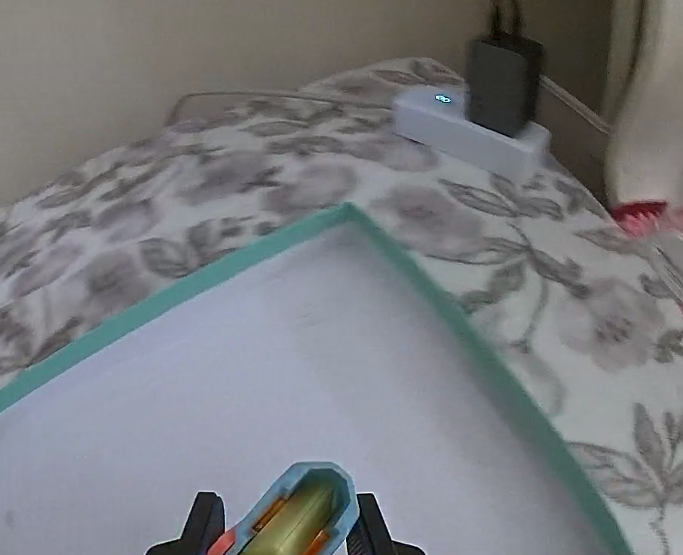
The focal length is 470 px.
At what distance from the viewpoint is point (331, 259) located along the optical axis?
27.2cm

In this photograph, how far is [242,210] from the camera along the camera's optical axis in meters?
0.318

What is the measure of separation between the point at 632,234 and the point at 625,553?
8.68 inches

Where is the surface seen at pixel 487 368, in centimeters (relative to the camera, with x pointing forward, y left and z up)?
(19.9, -6.6, -3.8)

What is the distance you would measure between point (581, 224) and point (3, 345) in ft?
1.351

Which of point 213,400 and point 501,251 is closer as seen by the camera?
point 213,400

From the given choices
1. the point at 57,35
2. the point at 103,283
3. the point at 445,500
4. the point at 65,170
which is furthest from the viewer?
the point at 65,170

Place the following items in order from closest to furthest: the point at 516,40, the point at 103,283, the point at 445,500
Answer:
the point at 445,500, the point at 516,40, the point at 103,283

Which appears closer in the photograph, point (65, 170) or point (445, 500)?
point (445, 500)

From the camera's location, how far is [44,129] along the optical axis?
1.327 feet

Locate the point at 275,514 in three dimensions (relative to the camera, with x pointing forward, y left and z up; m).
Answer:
(0.087, 0.013, -0.049)

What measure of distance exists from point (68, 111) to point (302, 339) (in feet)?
1.231

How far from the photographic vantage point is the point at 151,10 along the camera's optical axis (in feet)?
1.234

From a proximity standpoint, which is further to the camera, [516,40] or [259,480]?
[516,40]

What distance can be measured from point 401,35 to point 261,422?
0.449 metres

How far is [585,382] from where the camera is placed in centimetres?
20.8

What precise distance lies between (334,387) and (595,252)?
186 millimetres

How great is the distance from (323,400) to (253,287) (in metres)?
0.083

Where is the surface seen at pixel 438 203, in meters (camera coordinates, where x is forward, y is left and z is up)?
(0.302, -0.064, 0.051)

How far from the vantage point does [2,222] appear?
0.382 meters

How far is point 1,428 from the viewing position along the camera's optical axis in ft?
0.703

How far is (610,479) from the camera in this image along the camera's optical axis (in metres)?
0.174

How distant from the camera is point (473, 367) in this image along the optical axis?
20.8cm
